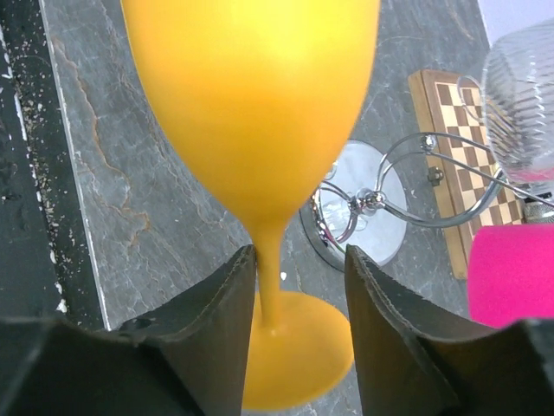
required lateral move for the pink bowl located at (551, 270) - right
